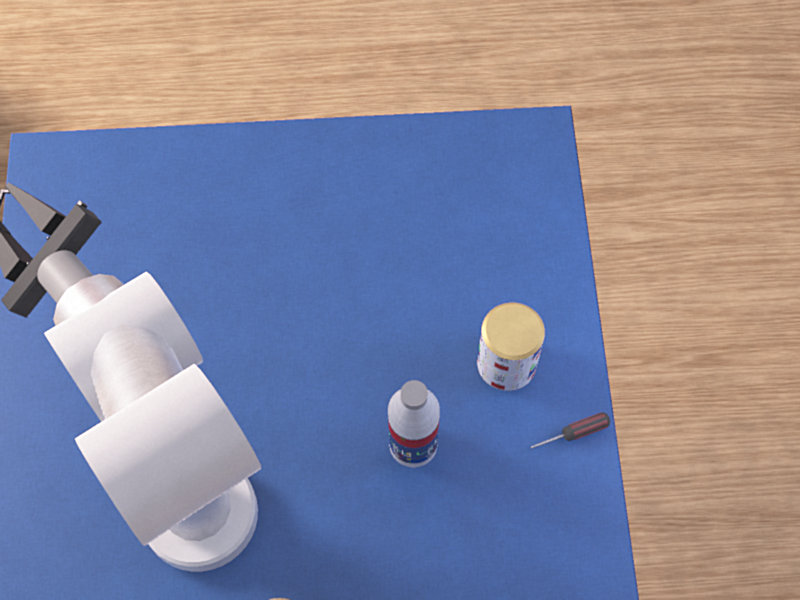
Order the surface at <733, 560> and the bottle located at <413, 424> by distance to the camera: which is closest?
the bottle located at <413, 424>
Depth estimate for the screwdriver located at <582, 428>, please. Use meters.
1.47 m
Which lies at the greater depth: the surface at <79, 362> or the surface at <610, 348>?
the surface at <610, 348>
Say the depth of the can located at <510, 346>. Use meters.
1.42 m
